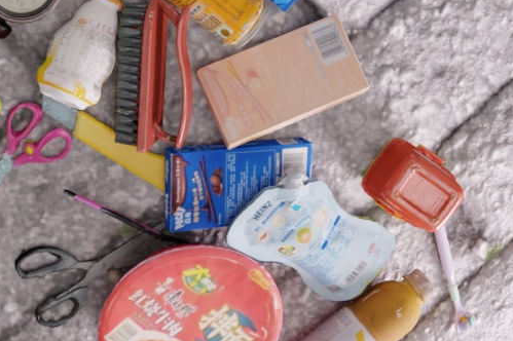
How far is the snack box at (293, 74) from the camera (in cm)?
95.0
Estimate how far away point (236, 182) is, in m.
0.967
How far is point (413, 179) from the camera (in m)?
0.966
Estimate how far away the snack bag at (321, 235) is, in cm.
100.2
